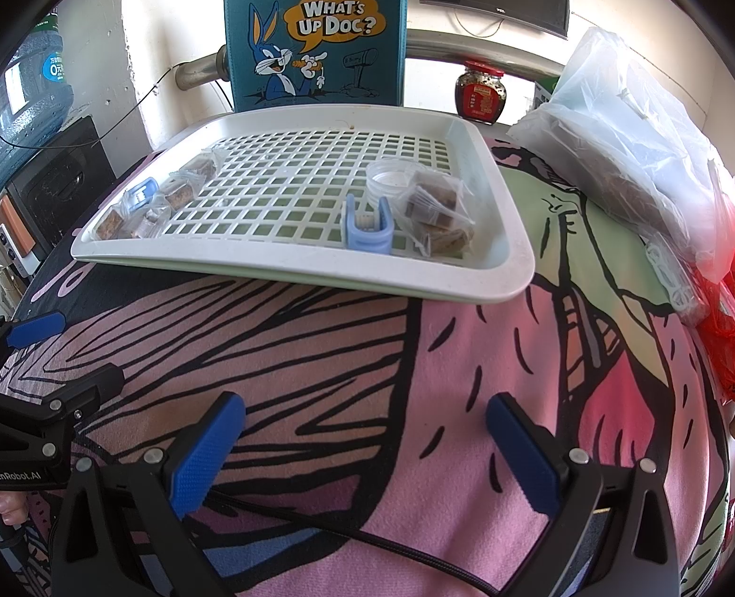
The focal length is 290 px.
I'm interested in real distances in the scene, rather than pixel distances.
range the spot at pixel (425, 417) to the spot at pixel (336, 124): 11.6 inches
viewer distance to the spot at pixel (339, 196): 7.3 inches
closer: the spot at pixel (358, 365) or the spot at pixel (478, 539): The spot at pixel (478, 539)
